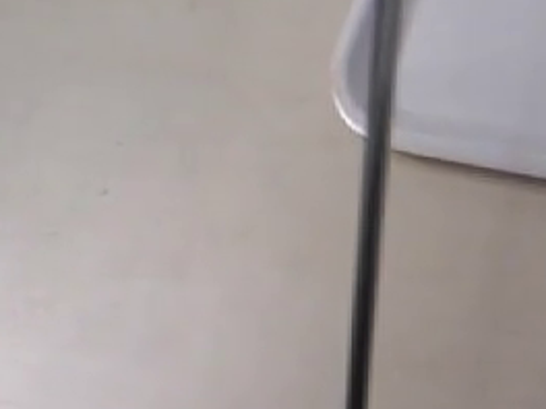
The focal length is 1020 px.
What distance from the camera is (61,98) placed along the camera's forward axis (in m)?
0.409

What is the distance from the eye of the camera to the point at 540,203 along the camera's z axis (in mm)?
304

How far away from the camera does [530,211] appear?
305 mm

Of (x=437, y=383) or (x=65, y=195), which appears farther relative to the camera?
(x=65, y=195)

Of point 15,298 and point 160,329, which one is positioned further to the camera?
point 15,298

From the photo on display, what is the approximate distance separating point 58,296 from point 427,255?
0.445ft

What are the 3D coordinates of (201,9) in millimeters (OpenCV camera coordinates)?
(-27, -75, 397)

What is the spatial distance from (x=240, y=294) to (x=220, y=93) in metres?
0.081

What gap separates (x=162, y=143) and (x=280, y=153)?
49 millimetres

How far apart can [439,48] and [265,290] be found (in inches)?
3.93

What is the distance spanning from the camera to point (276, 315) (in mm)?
328

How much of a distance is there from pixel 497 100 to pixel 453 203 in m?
0.037

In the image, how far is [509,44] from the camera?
0.330 meters

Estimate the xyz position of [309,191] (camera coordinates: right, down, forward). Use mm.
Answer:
(12, -5, 342)

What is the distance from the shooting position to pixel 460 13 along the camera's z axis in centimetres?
34.4

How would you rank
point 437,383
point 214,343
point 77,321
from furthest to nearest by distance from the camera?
point 77,321 > point 214,343 > point 437,383

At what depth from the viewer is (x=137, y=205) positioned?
370mm

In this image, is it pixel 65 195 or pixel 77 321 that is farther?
pixel 65 195

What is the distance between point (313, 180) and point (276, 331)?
2.10 inches

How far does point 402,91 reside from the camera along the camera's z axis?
341 mm

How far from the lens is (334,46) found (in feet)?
1.188

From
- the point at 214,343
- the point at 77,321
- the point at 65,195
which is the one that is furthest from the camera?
the point at 65,195

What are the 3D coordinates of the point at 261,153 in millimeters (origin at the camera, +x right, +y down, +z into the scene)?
(-4, -18, 357)
